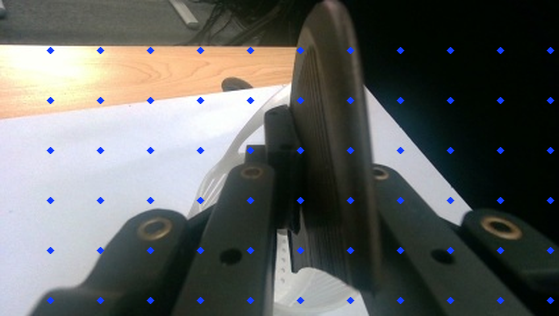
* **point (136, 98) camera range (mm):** 282
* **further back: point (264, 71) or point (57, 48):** point (264, 71)
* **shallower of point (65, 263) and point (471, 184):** point (65, 263)
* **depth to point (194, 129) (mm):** 272
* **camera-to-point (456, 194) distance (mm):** 449
